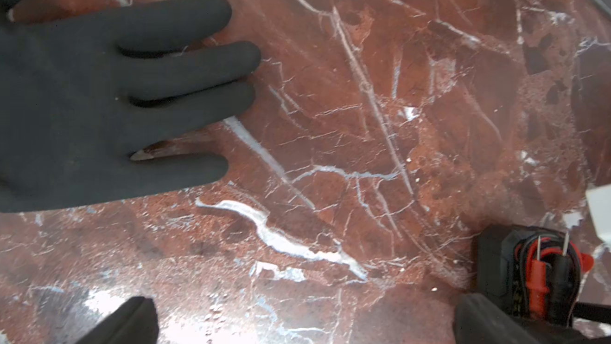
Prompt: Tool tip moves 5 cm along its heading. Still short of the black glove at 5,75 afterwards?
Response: Yes

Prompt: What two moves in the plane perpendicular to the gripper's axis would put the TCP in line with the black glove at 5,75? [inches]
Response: 5.5 left and 1.8 up

